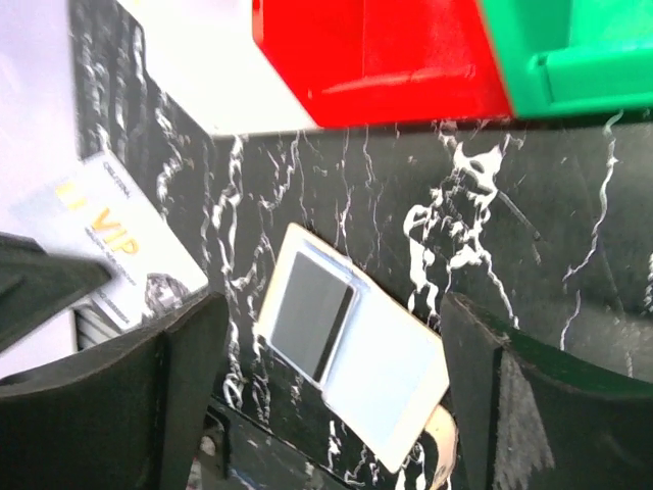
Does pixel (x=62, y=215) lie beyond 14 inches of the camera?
No.
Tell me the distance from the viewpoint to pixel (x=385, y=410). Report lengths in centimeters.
28.9 centimeters.
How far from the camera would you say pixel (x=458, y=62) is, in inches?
9.1 inches.
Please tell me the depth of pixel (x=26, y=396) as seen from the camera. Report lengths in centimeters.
5.9 centimeters.
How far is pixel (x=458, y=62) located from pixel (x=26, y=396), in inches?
9.2 inches.
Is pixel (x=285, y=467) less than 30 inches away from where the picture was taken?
Yes.
